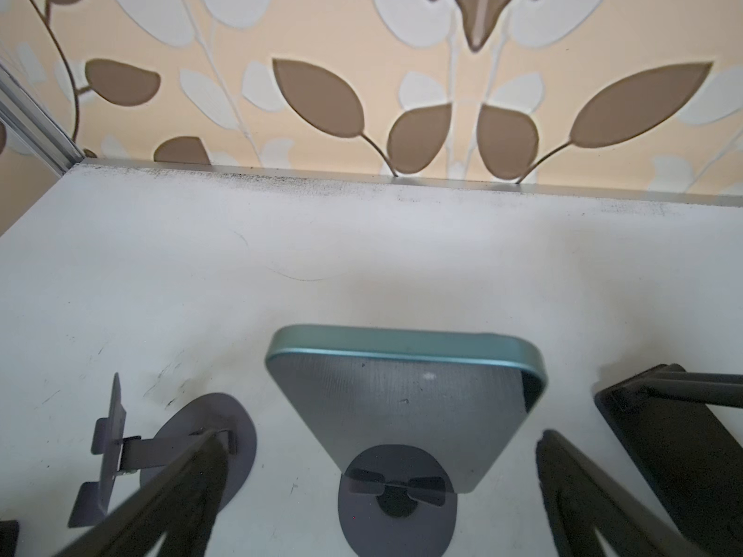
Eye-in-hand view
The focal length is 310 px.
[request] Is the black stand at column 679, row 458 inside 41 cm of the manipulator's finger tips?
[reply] yes
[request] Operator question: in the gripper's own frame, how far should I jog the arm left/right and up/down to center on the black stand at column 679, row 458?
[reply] right 20.8 cm; down 12.1 cm
